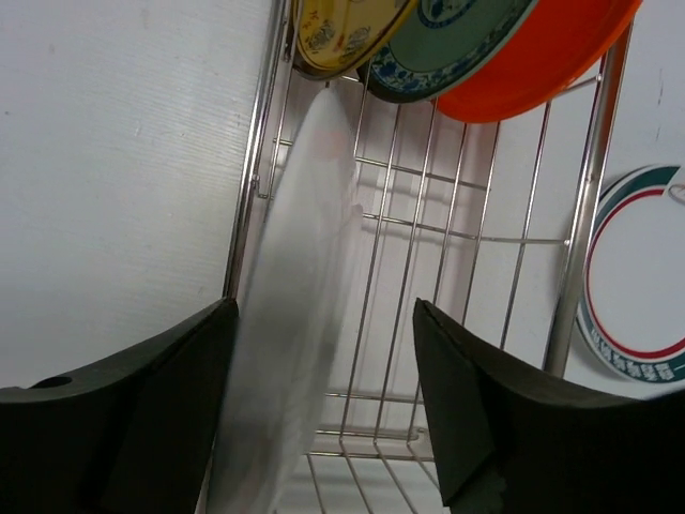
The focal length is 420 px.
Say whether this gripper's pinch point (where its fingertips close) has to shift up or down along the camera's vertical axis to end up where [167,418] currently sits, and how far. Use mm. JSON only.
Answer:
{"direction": "down", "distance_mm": 18}

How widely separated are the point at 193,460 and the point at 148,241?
0.23 meters

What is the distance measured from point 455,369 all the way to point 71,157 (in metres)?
0.30

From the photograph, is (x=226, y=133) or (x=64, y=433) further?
(x=226, y=133)

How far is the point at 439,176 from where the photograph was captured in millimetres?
343

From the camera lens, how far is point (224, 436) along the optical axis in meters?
0.13

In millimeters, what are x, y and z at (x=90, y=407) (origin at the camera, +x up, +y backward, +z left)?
(-22, -64, 39)

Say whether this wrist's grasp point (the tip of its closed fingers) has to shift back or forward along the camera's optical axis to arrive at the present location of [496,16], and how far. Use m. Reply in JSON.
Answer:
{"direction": "forward", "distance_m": 0.062}

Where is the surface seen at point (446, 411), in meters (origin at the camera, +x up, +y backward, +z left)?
(-0.038, -0.107, -0.027)

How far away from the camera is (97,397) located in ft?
0.22

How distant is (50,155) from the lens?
28.5 cm

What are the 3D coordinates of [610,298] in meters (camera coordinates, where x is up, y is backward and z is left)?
(-0.032, -0.381, -0.246)

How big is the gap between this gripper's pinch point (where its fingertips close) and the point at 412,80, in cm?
17.4

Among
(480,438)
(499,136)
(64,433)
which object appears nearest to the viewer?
(64,433)

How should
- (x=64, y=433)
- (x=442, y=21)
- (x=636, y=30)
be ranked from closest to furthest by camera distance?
(x=64, y=433)
(x=442, y=21)
(x=636, y=30)

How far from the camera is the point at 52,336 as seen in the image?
0.962 feet

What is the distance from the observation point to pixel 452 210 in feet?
1.15

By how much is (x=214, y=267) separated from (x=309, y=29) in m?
0.18

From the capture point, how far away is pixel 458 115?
10.60 inches

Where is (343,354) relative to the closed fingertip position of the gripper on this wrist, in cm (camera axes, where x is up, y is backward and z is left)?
(-5.8, -19.2, -0.6)

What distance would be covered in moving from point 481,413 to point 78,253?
0.992 ft

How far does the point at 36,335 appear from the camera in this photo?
291 mm

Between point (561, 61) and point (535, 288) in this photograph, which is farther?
point (535, 288)

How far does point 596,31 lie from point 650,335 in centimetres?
31.2

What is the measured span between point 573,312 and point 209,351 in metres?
0.19

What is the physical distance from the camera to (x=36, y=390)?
0.07 m
